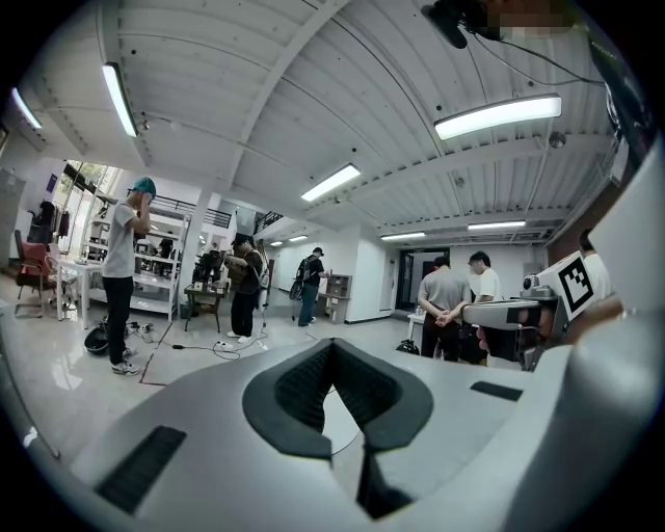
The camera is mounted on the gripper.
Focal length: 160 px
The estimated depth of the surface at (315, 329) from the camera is 10.5 feet.
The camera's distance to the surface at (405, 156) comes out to 5.8 feet.
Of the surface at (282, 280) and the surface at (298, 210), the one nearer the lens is the surface at (298, 210).
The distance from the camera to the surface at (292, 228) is 17.2 feet.
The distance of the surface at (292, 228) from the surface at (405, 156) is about 13.7 feet.
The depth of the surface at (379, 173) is 7.4 feet.
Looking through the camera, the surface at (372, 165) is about 7.0 feet away.
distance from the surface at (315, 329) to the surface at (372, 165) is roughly 10.7 feet
